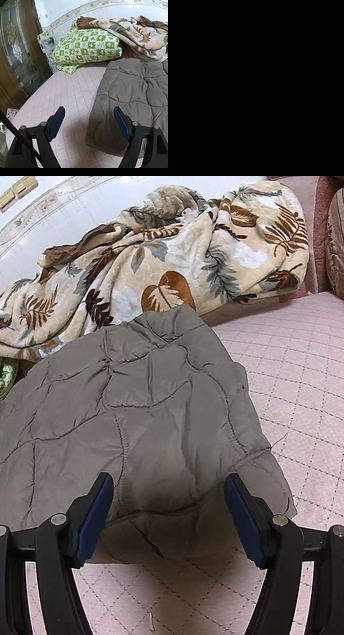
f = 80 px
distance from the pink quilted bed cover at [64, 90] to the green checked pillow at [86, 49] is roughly 0.247 metres
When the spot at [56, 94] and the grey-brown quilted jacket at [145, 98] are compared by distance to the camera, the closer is the grey-brown quilted jacket at [145, 98].
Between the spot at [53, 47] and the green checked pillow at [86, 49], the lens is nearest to the green checked pillow at [86, 49].
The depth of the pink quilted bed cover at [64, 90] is 0.403 metres.
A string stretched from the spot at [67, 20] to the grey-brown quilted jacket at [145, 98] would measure 0.965 metres.
